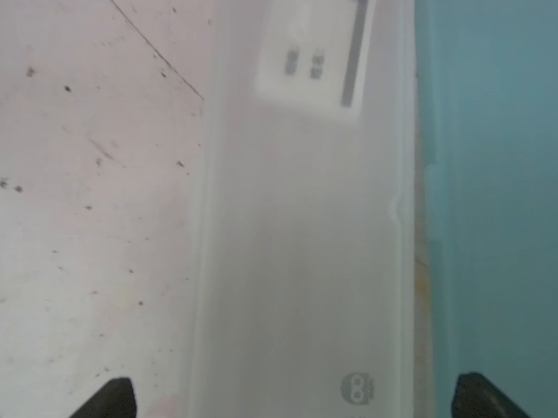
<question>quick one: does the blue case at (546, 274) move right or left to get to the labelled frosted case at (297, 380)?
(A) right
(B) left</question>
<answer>B</answer>
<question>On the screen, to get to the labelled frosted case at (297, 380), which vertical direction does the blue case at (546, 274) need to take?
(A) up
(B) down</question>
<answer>B</answer>
